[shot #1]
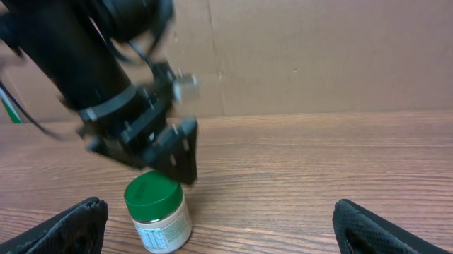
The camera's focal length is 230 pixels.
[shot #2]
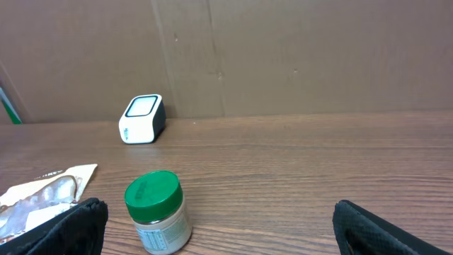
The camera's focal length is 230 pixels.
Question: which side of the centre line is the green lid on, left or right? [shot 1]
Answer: left

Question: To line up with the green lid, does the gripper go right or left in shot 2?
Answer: left

